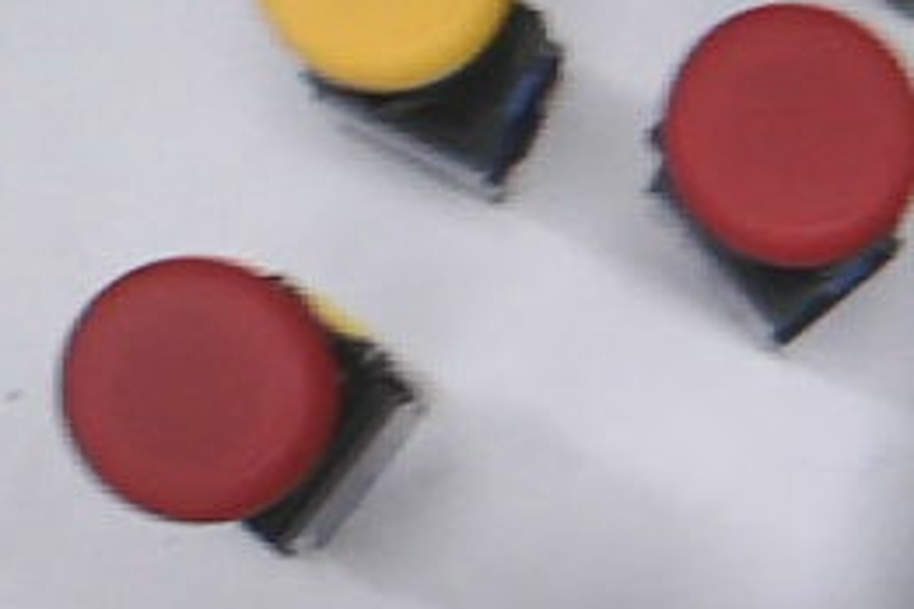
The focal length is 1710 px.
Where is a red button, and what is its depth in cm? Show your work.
Pixel: (204, 369)
Edges: (61, 390), (341, 390)
Size in the image = 341 - 61 = 280 px
Physical size ≈ 3.8 cm
Depth = focal length × physical size / size in the image = 1710 × 3.8 / 280 = 23.2 cm
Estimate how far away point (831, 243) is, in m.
0.244
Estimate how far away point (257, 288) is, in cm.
24.2
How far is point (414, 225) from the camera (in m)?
0.319
